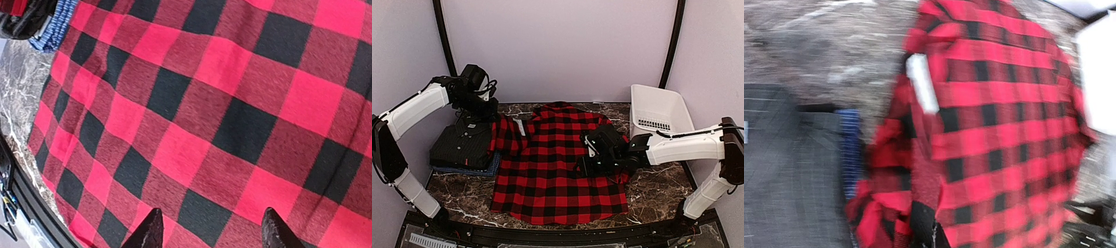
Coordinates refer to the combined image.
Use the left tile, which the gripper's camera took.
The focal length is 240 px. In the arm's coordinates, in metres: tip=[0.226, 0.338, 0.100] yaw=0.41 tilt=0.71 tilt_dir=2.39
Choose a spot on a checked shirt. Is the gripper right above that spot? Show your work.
Checked shirt: at (259, 85)
Going straight down, the gripper lands at: (248, 187)
Gap right in the image ~ 0.011 m
Gap up in the image ~ 0.078 m
Image right, in the arm's axes = (cos(yaw), sin(yaw)) = (cos(0.41), sin(0.41)) = (0.917, 0.399)
Image up, in the arm's axes = (-sin(yaw), cos(yaw)) = (-0.399, 0.917)
Move = gap right * image right + gap up * image up = 0.011 * (0.917, 0.399) + 0.078 * (-0.399, 0.917) = (-0.021, 0.076) m
Target = tip + move = (0.226, 0.338) + (-0.021, 0.076) = (0.205, 0.414) m
Length of the move = sqrt((-0.021)**2 + 0.076**2) = 0.079 m
Lined up (within 0.02 m)? 0.079 >= 0.02, so no
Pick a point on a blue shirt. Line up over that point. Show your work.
Blue shirt: at (56, 27)
Going straight down, the gripper lands at: (248, 187)
Gap right in the image ~ -0.268 m
Gap up in the image ~ 0.195 m
Image right, in the arm's axes = (cos(yaw), sin(yaw)) = (cos(0.41), sin(0.41)) = (0.917, 0.399)
Image up, in the arm's axes = (-sin(yaw), cos(yaw)) = (-0.399, 0.917)
Move = gap right * image right + gap up * image up = -0.268 * (0.917, 0.399) + 0.195 * (-0.399, 0.917) = (-0.324, 0.072) m
Target = tip + move = (0.226, 0.338) + (-0.324, 0.072) = (-0.098, 0.410) m
Length of the move = sqrt((-0.324)**2 + 0.072**2) = 0.332 m
Lined up to begin with (within 0.02 m)? 0.332 >= 0.02, so no
